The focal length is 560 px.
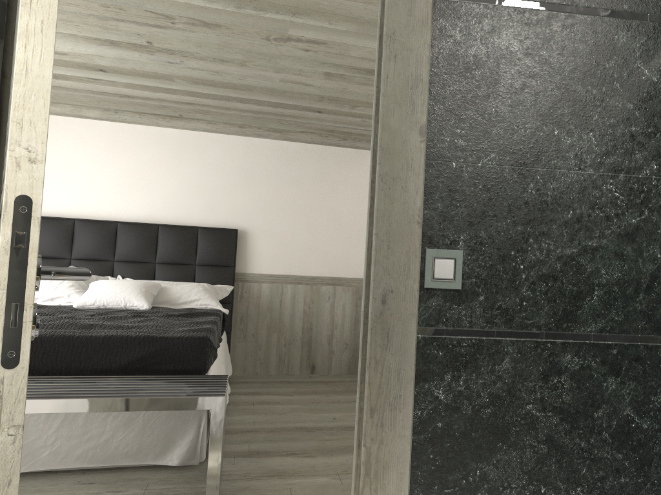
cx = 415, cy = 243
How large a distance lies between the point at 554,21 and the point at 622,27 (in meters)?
0.25

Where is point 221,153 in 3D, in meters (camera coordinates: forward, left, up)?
(6.34, 2.18, 1.02)

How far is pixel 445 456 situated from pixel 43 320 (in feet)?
10.8

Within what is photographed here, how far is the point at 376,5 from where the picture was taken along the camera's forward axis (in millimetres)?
3277

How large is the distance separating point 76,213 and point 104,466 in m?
3.49

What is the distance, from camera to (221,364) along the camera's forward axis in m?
4.79

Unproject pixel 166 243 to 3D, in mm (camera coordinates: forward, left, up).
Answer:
(6017, 2648, -7)

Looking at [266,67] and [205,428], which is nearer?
[205,428]

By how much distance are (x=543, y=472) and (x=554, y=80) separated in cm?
132

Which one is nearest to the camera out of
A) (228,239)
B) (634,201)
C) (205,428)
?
(634,201)

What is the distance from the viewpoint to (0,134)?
1722 millimetres

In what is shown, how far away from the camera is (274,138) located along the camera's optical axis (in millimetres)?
6501

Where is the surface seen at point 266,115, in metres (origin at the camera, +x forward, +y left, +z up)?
(5.81, 1.53, 1.32)

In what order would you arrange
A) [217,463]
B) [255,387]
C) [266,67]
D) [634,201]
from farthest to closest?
[255,387] > [266,67] > [217,463] > [634,201]

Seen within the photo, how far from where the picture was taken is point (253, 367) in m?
6.36

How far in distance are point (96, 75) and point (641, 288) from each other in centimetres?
480

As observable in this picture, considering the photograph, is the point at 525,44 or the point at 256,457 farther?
the point at 256,457

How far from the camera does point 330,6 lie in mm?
3323

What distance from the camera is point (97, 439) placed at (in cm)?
327

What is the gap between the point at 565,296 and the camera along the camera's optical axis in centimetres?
190

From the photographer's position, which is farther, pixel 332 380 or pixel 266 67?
pixel 332 380

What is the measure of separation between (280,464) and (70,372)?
53.2 inches

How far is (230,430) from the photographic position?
166 inches
